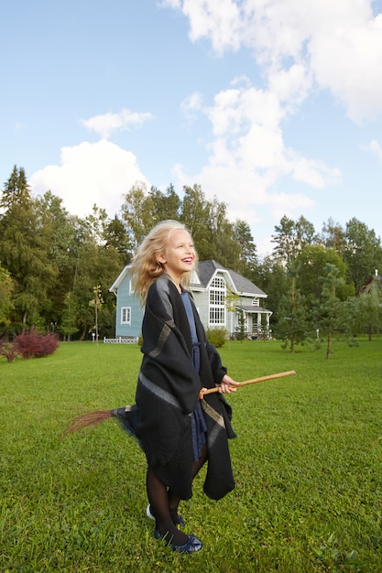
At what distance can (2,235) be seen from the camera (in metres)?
32.3

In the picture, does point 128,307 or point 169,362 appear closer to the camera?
point 169,362

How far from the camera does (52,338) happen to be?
16578 millimetres

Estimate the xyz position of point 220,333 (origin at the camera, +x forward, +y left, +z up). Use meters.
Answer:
(22.52, -1.56, -2.51)

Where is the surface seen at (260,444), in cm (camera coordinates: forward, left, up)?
(436, -72, -163)

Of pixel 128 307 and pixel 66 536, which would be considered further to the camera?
pixel 128 307

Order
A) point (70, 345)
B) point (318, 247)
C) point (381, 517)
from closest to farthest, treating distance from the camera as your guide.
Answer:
point (381, 517), point (70, 345), point (318, 247)

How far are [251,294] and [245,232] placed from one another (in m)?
19.6

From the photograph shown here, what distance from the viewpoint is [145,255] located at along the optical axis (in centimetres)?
271

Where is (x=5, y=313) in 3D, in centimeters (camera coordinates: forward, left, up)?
(2825, 1243, -181)

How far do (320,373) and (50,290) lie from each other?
30.1 m

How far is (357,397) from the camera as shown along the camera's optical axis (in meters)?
6.84

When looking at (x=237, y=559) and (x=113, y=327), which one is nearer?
(x=237, y=559)

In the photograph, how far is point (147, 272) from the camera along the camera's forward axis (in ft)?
8.87

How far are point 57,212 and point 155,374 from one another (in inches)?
1497

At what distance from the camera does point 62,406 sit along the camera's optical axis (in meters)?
6.43

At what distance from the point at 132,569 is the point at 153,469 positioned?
20.0 inches

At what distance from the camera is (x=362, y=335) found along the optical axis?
33375 mm

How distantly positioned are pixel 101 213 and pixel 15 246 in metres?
9.60

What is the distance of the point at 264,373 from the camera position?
33.9 ft

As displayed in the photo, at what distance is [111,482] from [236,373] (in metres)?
7.12

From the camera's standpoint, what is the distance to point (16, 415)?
587cm

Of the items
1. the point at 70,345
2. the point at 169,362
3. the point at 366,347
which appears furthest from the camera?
the point at 70,345
